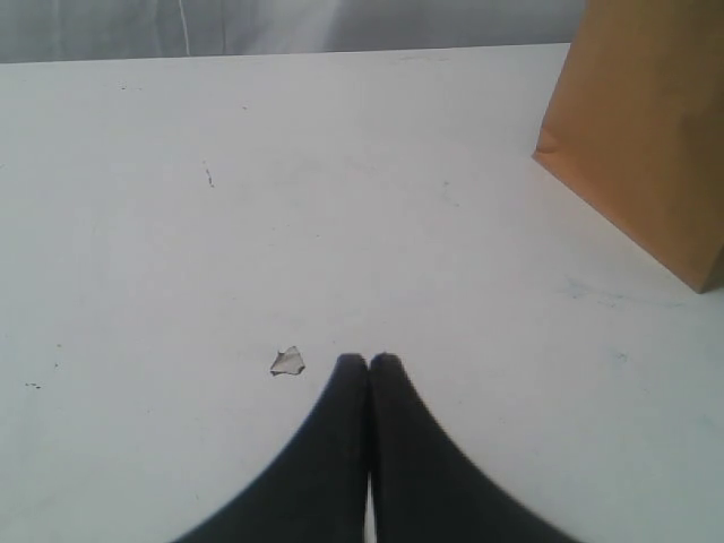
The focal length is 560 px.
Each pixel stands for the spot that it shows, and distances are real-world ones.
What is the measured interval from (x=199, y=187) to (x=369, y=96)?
269 mm

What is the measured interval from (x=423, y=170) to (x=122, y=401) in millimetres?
348

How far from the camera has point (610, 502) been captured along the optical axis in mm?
303

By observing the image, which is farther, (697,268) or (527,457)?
(697,268)

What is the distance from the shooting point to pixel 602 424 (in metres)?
0.34

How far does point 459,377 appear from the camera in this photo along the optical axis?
14.13 inches

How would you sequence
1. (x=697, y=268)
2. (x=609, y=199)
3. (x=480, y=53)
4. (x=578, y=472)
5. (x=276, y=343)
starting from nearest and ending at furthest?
(x=578, y=472) → (x=276, y=343) → (x=697, y=268) → (x=609, y=199) → (x=480, y=53)

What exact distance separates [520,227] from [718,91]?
17.7cm

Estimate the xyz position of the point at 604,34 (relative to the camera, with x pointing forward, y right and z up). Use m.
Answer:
(0.451, 0.196, 0.170)

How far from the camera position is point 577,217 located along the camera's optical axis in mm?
520

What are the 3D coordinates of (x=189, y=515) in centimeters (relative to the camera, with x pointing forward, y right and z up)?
(27.4, -8.3, -13.1)

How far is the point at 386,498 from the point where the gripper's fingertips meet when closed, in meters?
0.05

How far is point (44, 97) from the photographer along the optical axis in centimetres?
58.0

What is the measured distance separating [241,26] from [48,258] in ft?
1.44

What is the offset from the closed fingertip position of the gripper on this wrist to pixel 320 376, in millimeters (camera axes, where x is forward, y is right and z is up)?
(227, -26, -49)

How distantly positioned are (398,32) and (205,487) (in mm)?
655

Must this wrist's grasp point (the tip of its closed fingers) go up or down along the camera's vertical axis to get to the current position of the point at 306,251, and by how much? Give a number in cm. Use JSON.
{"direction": "up", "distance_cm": 2.8}

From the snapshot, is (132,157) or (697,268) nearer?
(697,268)

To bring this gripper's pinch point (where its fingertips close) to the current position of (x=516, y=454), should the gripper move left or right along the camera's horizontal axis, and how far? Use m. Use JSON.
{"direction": "right", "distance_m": 0.088}

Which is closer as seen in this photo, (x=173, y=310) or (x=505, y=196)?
(x=173, y=310)

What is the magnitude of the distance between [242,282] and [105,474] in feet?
0.51

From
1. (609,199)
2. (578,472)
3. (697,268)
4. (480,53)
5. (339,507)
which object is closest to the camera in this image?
(339,507)

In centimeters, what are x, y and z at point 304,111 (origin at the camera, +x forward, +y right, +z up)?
(62.2, -6.1, 15.0)

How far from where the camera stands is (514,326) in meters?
0.40

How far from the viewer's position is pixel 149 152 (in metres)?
0.52

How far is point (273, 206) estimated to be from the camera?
1.578 feet

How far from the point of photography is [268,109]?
617 millimetres
